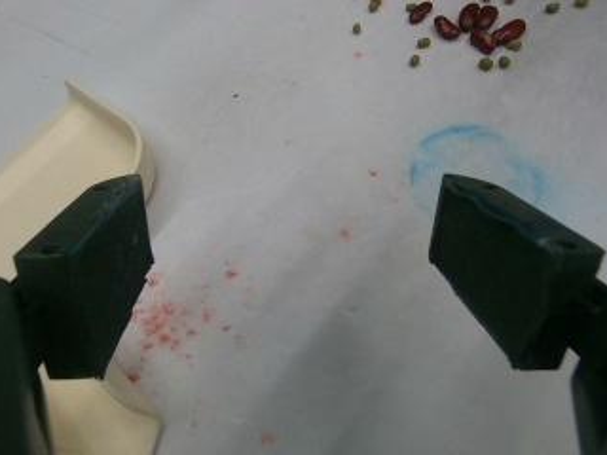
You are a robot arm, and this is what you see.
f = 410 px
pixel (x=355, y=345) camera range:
14 cm.
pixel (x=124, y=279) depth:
9 cm.
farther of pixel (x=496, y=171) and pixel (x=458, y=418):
Pixel (x=496, y=171).
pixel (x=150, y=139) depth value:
20 cm.
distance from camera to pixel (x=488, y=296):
9 cm.
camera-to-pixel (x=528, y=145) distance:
16 cm.
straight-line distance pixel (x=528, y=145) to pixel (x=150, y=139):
17 cm.
